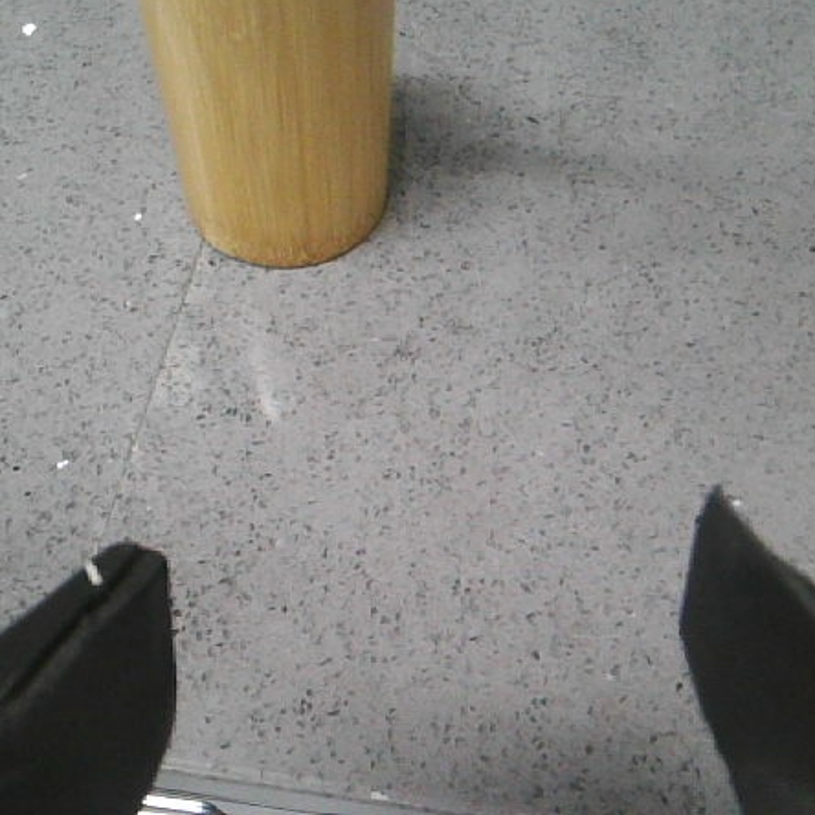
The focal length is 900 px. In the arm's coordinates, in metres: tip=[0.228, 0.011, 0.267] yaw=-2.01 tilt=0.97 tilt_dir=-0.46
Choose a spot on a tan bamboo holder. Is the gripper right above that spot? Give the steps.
Tan bamboo holder: pixel (270, 26)
Going straight down, the gripper lands at: (421, 809)
Gap right in the picture ≈ -0.039 m
Gap up in the picture ≈ 0.182 m
Picture right, in the arm's axes = (cos(yaw), sin(yaw)) = (cos(-2.01), sin(-2.01)) = (-0.425, -0.905)
Picture up, in the arm's axes = (-sin(yaw), cos(yaw)) = (0.905, -0.425)
Move = gap right × picture right + gap up × picture up = -0.039 × (-0.425, -0.905) + 0.182 × (0.905, -0.425) = (0.181, -0.042) m
Target = tip + move = (0.228, 0.011) + (0.181, -0.042) = (0.409, -0.031) m
Length of the move = √(0.181² + (-0.042)²) = 0.186 m
Lined up (within 0.02 m)? 0.186 ≥ 0.02, so no
